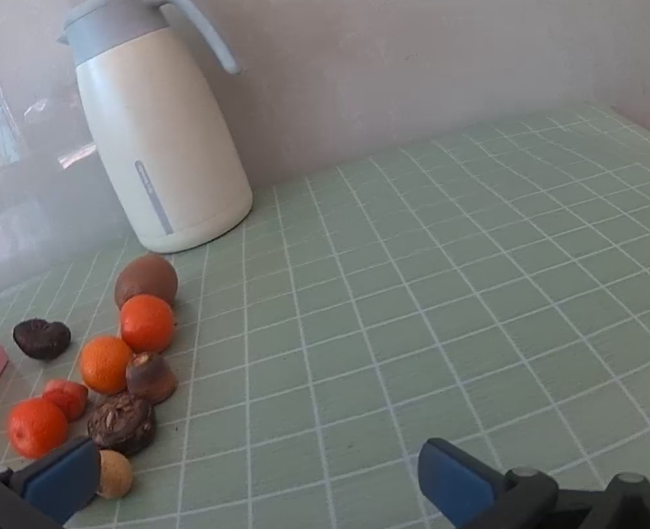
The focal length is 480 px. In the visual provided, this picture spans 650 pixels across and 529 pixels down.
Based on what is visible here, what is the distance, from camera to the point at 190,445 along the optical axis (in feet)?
0.78

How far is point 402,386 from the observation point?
238 millimetres

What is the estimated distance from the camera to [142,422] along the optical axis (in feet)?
0.79

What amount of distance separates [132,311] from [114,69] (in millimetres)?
226

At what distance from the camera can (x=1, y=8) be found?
42.4 centimetres

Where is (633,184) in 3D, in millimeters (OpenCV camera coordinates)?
(260, -74, 350)

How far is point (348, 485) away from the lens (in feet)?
0.64

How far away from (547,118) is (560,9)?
0.15 metres

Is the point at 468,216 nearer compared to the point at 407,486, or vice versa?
the point at 407,486

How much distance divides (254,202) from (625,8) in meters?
0.57

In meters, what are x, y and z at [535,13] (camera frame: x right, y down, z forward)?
(0.264, -0.311, 0.507)

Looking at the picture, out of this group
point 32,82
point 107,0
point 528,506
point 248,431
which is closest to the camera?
point 528,506

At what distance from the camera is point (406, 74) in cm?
52.9

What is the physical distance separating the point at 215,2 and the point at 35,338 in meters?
0.39

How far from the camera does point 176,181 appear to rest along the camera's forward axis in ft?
1.40

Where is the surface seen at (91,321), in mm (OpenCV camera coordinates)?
(-204, 47, 394)

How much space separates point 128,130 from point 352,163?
23.6 cm

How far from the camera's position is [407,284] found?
31.5 centimetres

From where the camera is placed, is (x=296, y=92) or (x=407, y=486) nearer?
(x=407, y=486)

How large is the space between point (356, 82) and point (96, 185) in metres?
0.33

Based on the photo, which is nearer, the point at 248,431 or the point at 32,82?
the point at 248,431

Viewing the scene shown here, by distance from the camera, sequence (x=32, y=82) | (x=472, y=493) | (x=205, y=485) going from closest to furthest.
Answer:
(x=472, y=493) < (x=205, y=485) < (x=32, y=82)

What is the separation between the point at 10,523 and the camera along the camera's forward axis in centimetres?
5.6
